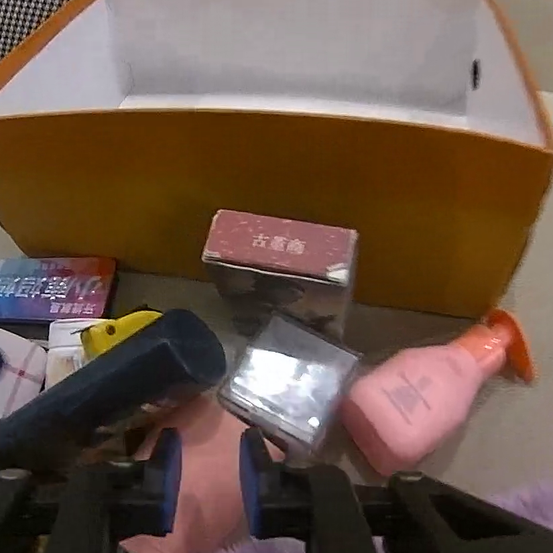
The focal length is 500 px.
To group a napkin with the pink bottle at (415, 399), which side of the photo, right or left, should it be placed on?
right
A person stands across from the camera looking straight at it. To that person, is the pink tube at (208, 460) on the left or right side of the pink bottle at (415, 399)?
right
